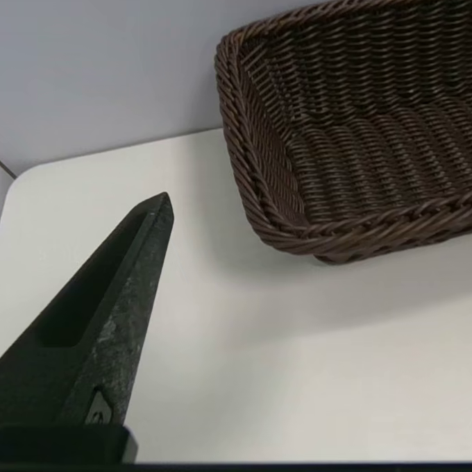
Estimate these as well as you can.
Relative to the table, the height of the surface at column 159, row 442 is 0.0 centimetres.
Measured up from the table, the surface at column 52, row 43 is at 11.5 centimetres.
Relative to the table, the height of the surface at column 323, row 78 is 5.3 centimetres.
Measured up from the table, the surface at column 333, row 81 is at 4.8 centimetres.
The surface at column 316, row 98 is 3.5 centimetres above the table.
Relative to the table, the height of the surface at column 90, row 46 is 10.6 centimetres.
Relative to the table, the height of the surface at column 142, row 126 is 2.0 centimetres.
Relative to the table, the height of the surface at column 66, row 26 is 12.5 centimetres.
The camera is 30.1 centimetres above the table.
